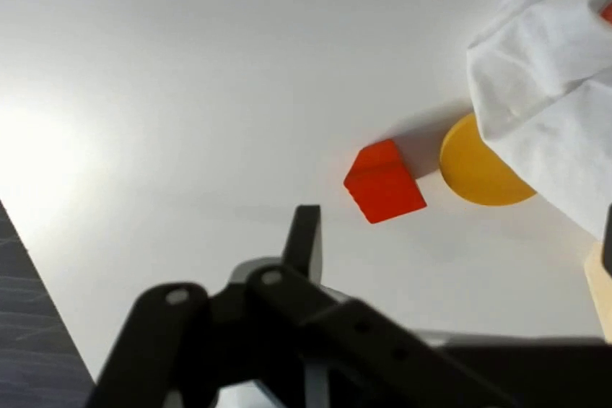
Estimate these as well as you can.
* **the red block measured width:** 1.5 inches.
* **the red block z distance from camera:** 13.0 inches.
